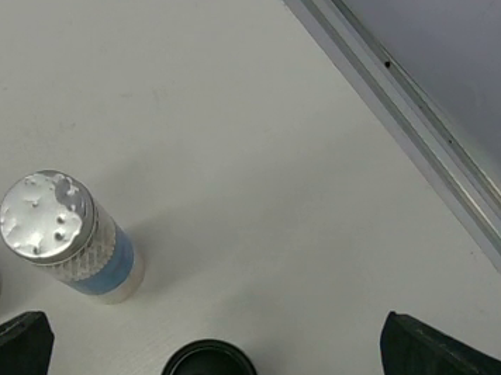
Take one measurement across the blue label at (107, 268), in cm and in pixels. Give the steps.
Real span ≈ 4.9 cm
Edge pixels: (87, 294), (130, 242)
Span in pixels = √((130 - 87)² + (294 - 242)²) = 67 px
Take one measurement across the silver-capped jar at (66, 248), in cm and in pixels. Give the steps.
Real span ≈ 5.5 cm
Edge pixels: (51, 275), (95, 201)
Span in pixels = √((95 - 51)² + (275 - 201)²) = 86 px
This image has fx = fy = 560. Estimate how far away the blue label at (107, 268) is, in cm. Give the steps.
Depth = focal length · real span / span in pixels = 560 · 4.9 / 67 = 41.0 cm
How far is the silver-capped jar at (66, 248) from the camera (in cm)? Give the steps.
Depth = focal length · real span / span in pixels = 560 · 5.5 / 86 = 35.8 cm
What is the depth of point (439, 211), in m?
0.46
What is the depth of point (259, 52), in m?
0.52
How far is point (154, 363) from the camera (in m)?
0.45
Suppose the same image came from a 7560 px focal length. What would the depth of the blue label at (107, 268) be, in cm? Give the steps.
Depth = focal length · real span / span in pixels = 7560 · 4.9 / 67 = 552.9 cm
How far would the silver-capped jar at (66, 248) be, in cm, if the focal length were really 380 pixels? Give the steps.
Depth = focal length · real span / span in pixels = 380 · 5.5 / 86 = 24.3 cm
